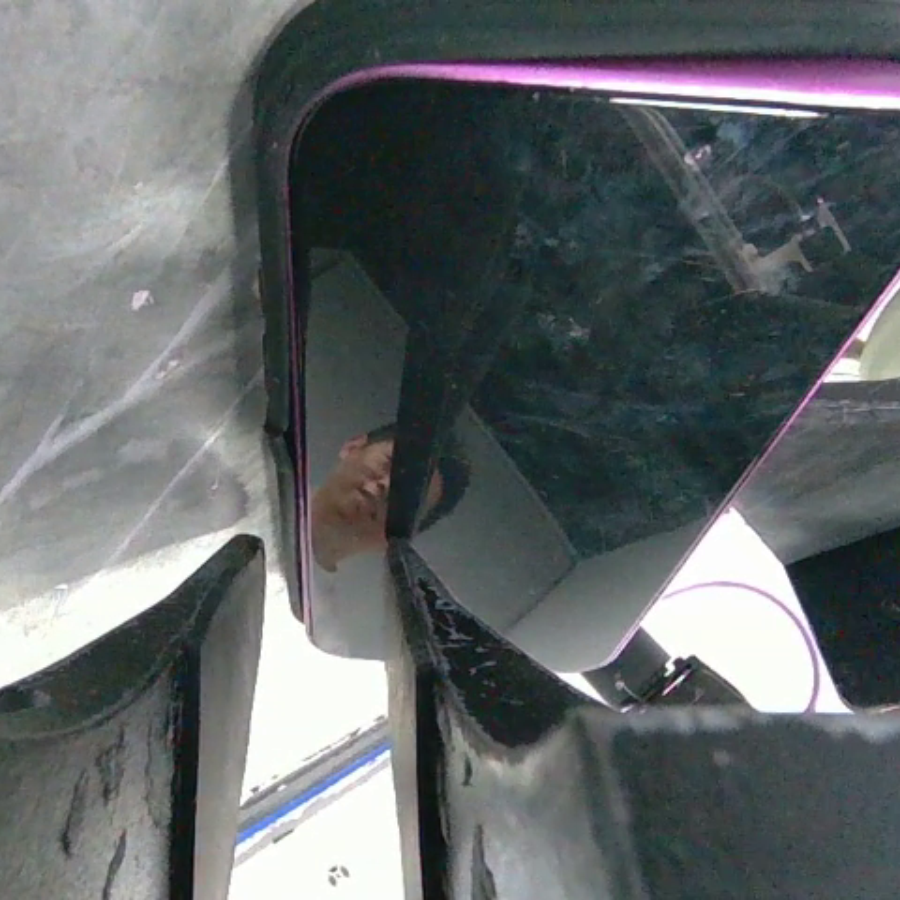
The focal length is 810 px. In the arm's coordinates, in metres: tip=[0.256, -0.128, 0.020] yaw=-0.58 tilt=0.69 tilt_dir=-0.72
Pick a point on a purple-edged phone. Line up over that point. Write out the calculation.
Purple-edged phone: pixel (606, 242)
Going straight down, the gripper lands at: (319, 547)
Error right in the image ~ 0.033 m
Error up in the image ~ 0.067 m
Image right, in the arm's axes = (cos(yaw), sin(yaw)) = (cos(-0.58), sin(-0.58)) = (0.836, -0.548)
Image up, in the arm's axes = (-sin(yaw), cos(yaw)) = (0.548, 0.836)
Move = error right * image right + error up * image up = 0.033 * (0.836, -0.548) + 0.067 * (0.548, 0.836) = (0.064, 0.038) m
New position = tip + move = (0.256, -0.128) + (0.064, 0.038) = (0.320, -0.090) m
Length of the move = sqrt(0.064**2 + 0.038**2) = 0.074 m
Lined up to begin with (within 0.02 m)? 0.074 >= 0.02, so no
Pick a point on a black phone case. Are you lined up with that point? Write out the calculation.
Black phone case: pixel (342, 38)
Going straight down, the gripper lands at: (319, 547)
Error right in the image ~ 0.011 m
Error up in the image ~ 0.090 m
Image right, in the arm's axes = (cos(yaw), sin(yaw)) = (cos(-0.58), sin(-0.58)) = (0.836, -0.548)
Image up, in the arm's axes = (-sin(yaw), cos(yaw)) = (0.548, 0.836)
Move = error right * image right + error up * image up = 0.011 * (0.836, -0.548) + 0.090 * (0.548, 0.836) = (0.059, 0.069) m
New position = tip + move = (0.256, -0.128) + (0.059, 0.069) = (0.315, -0.059) m
Length of the move = sqrt(0.059**2 + 0.069**2) = 0.091 m
Lined up (within 0.02 m)? 0.091 >= 0.02, so no
